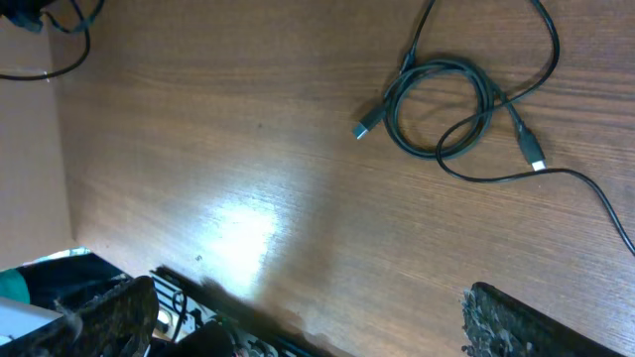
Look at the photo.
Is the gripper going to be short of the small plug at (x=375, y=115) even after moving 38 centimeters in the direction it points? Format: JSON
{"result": false}
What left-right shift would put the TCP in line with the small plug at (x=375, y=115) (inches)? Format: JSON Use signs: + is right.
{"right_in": 2}
